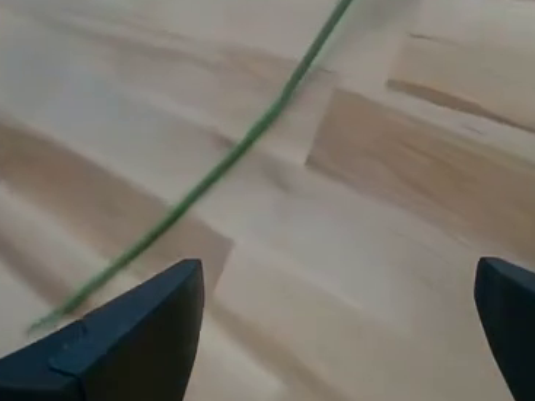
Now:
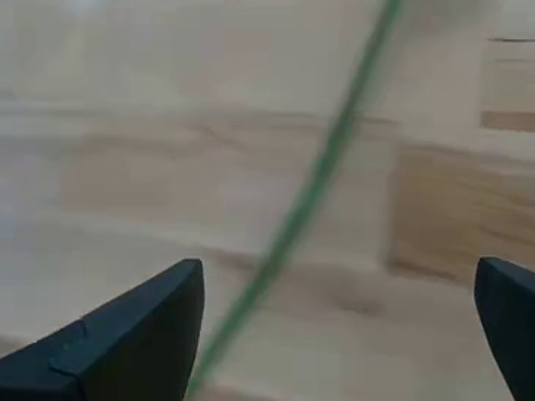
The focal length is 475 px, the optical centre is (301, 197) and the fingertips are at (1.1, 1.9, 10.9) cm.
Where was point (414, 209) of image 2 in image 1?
[333, 131]
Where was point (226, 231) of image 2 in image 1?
[222, 121]
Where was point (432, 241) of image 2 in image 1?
[337, 154]
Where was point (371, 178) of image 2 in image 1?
[313, 106]
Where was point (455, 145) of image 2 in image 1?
[368, 95]
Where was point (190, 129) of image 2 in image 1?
[222, 54]
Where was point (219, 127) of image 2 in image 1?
[239, 56]
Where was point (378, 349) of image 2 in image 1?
[286, 215]
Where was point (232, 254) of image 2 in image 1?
[221, 136]
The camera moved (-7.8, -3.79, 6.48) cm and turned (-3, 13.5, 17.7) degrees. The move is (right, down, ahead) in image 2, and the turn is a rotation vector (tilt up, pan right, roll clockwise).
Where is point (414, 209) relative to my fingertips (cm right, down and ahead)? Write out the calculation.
Match in image 1: (333, 131)
Lens distortion: small
Corrected for the turn = (333, 131) rotated by (3, -13.5, -17.7) degrees = (196, 115)
Shift in x = 196 - 414 = -218 px
Pixels from centre = 196 - 301 = -105 px
Depth = (focal length * move right - pixels from centre * move ahead) / shift = (475 * (-7.8) - (-105) * 6.48) / (-218) = (-3705 - (-680.4)) / (-218) = -3024.6 / (-218) = 13.9 cm
Right of the camera = (x - centre x) * depth / focal length = (414 - 301) * 13.9 / 475 = 3.3 cm
Down from the camera = (y - centre y) * depth / focal length = (209 - 197) * 13.9 / 475 = 0.4 cm
From the fingertips = (right, down, depth) - fingertips = (3.3, 0.4, 13.9) - (1.1, 1.9, 10.9) = (2.2, -1.5, 3.0) cm
Between the fingers? no
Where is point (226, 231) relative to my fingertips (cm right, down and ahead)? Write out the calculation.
Match in image 1: (222, 121)
Lens distortion: small
Corrected for the turn = (222, 121) rotated by (3, -13.5, -17.7) degrees = (75, 137)
Shift in x = 75 - 226 = -151 px
Pixels from centre = 75 - 301 = -226 px
Depth = (focal length * move right - pixels from centre * move ahead) / shift = (475 * (-7.8) - (-226) * 6.48) / (-151) = (-3705 - (-1464.48)) / (-151) = -2240.52 / (-151) = 14.8 cm
Right of the camera = (x - centre x) * depth / focal length = (226 - 301) * 14.8 / 475 = -2.3 cm
Down from the camera = (y - centre y) * depth / focal length = (231 - 197) * 14.8 / 475 = 1.1 cm
From the fingertips = (right, down, depth) - fingertips = (-2.3, 1.1, 14.8) - (1.1, 1.9, 10.9) = (-3.4, -0.8, 3.9) cm
Between the fingers? no
